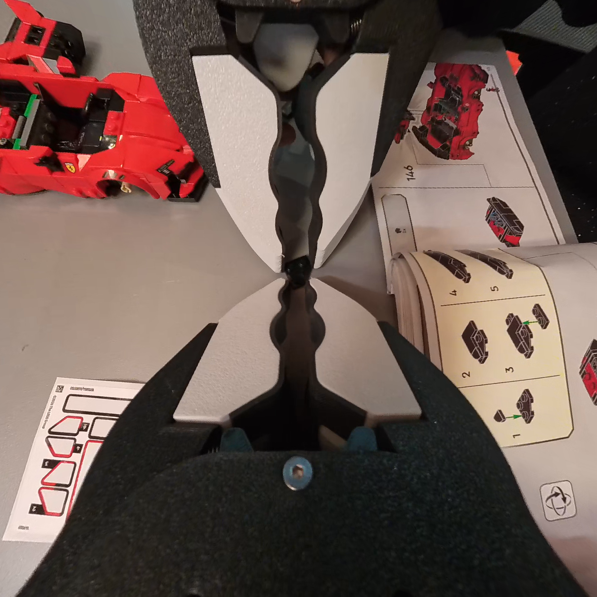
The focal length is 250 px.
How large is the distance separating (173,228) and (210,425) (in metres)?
0.13

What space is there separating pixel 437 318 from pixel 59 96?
0.800ft

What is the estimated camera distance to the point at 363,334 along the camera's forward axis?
0.09m

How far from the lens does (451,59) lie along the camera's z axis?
210 mm

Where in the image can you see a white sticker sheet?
[64,452]

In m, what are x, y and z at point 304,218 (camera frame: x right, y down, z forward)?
(0.004, -0.051, 0.160)

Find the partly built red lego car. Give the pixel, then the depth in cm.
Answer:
(80, 139), 13.6 cm

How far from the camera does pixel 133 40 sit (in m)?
0.18

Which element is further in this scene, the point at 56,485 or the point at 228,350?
the point at 56,485

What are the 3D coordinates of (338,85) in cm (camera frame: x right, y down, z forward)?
(1.4, -7.7, 9.1)

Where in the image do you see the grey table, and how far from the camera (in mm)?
(129, 290), 139 mm

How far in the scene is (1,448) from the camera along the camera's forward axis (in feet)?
0.38

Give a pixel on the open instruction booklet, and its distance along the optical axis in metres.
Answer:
[484,323], 0.121 metres

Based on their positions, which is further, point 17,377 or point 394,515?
point 17,377

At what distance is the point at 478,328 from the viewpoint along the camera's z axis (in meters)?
0.12

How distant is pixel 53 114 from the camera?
14.8 centimetres

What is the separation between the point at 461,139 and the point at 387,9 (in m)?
0.14

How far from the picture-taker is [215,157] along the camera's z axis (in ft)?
0.32

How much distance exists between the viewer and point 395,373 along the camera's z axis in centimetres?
7.5

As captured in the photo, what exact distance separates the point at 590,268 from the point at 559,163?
115 mm

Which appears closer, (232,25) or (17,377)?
(232,25)
